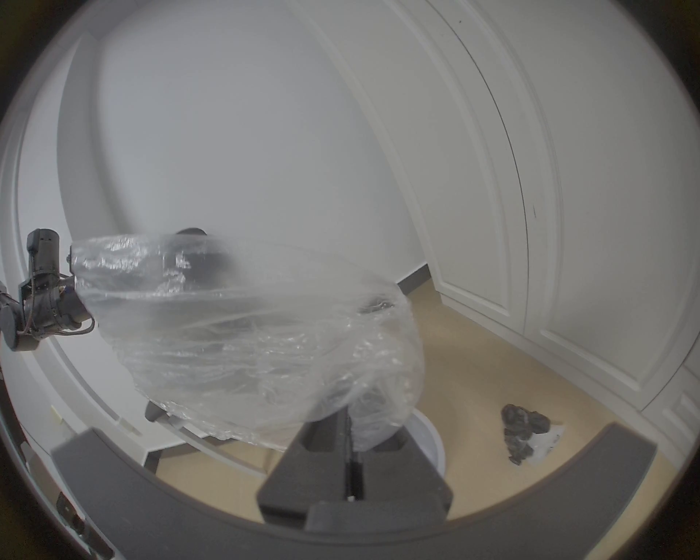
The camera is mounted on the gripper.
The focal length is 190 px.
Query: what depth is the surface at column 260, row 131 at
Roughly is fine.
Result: around 56 cm
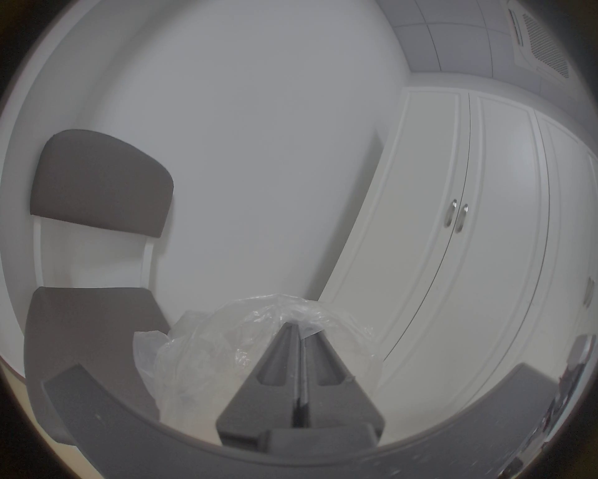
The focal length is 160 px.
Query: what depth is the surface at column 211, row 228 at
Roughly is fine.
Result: around 51 cm
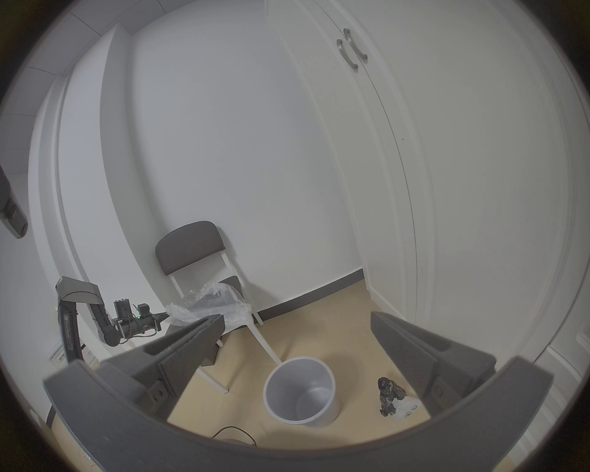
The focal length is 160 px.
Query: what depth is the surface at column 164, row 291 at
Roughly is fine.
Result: around 69 cm
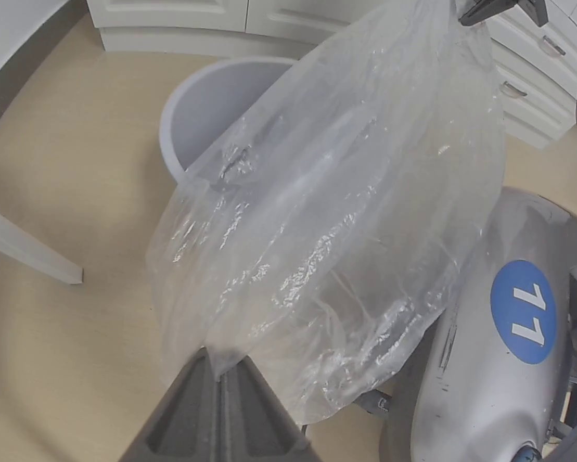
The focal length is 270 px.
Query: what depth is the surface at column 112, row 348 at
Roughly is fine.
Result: around 32 cm
